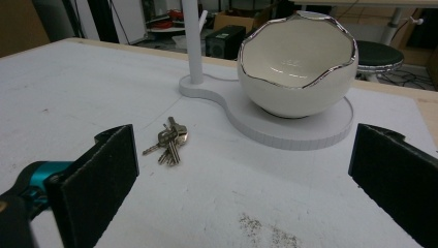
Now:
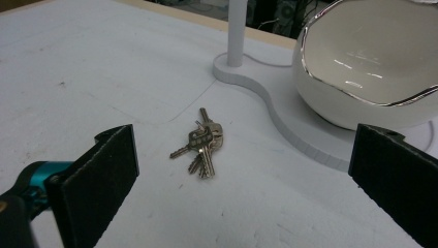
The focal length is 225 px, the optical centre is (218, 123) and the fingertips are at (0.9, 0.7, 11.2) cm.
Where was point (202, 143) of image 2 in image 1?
[169, 139]
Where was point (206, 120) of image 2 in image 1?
[172, 124]
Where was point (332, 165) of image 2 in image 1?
[277, 146]
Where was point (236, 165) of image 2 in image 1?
[198, 154]
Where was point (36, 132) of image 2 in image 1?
[22, 148]
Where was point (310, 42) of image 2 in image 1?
[248, 56]
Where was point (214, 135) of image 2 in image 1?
[179, 133]
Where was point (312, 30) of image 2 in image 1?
[248, 46]
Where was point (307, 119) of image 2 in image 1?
[256, 114]
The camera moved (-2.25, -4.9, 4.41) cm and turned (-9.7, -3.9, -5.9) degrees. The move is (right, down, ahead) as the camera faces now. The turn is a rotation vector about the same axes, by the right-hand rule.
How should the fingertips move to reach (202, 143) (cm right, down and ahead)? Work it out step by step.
In image 1: (169, 139)
Lens distortion: small
Without the rotation = (169, 139) rotated by (9.7, 3.9, 5.9) degrees = (185, 97)
Parallax in y = 97 − 143 = -46 px
Pixels from centre = 97 − 123 = -26 px
Depth = (focal length × move down − pixels from centre × move ahead) ÷ parallax = (225 × (-4.9) − (-26) × 4.41) ÷ (-46) = (-1102.5 − (-114.66)) ÷ (-46) = -987.84 ÷ (-46) = 21.5 cm
Right of the camera = (x − centre x) × depth ÷ focal length = (202 − 218) × 21.5 ÷ 225 = -1.5 cm
Down from the camera = (y − centre y) × depth ÷ focal length = (143 − 123) × 21.5 ÷ 225 = 1.9 cm
Offset = (right, down, depth) − fingertips = (-1.5, 1.9, 21.5) − (0.9, 0.7, 11.2) = (-2.4, 1.2, 10.3) cm
Is that point where the fingertips would close? no
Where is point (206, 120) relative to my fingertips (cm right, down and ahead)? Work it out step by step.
In image 1: (172, 124)
Lens distortion: small
Without the rotation = (172, 124) rotated by (9.7, 3.9, 5.9) degrees = (189, 82)
Parallax in y = 82 − 120 = -38 px
Pixels from centre = 82 − 123 = -41 px
Depth = (focal length × move down − pixels from centre × move ahead) ÷ parallax = (225 × (-4.9) − (-41) × 4.41) ÷ (-38) = (-1102.5 − (-180.81)) ÷ (-38) = -921.69 ÷ (-38) = 24.3 cm
Right of the camera = (x − centre x) × depth ÷ focal length = (206 − 218) × 24.3 ÷ 225 = -1.3 cm
Down from the camera = (y − centre y) × depth ÷ focal length = (120 − 123) × 24.3 ÷ 225 = -0.3 cm
Offset = (right, down, depth) − fingertips = (-1.3, -0.3, 24.3) − (0.9, 0.7, 11.2) = (-2.2, -1.0, 13.1) cm
Is that point where the fingertips would close? no
